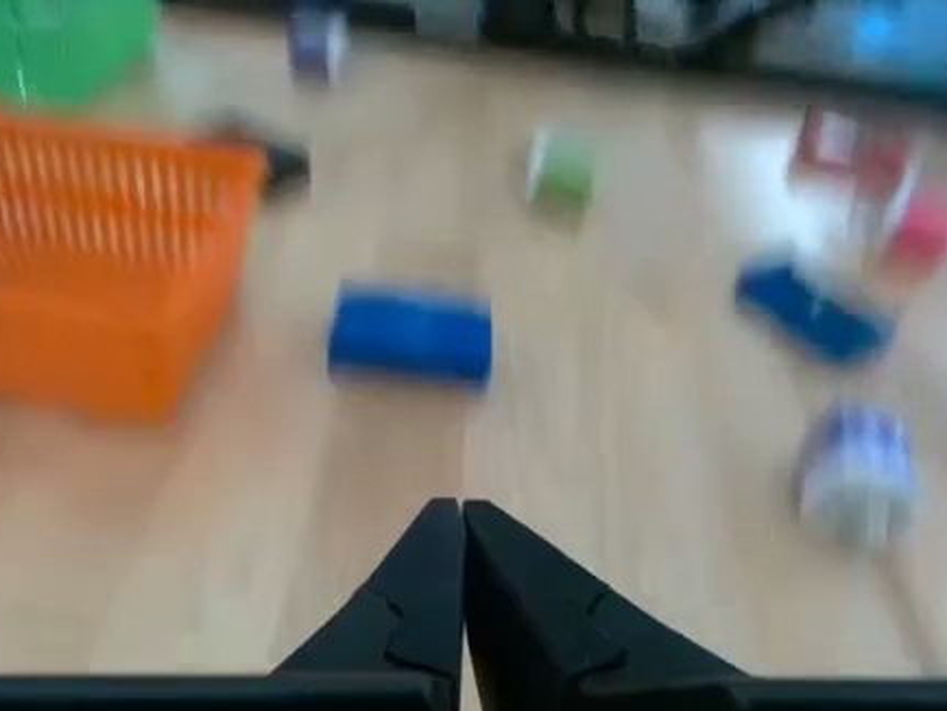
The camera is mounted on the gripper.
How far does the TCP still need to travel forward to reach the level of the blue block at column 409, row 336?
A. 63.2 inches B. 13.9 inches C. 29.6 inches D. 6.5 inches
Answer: D
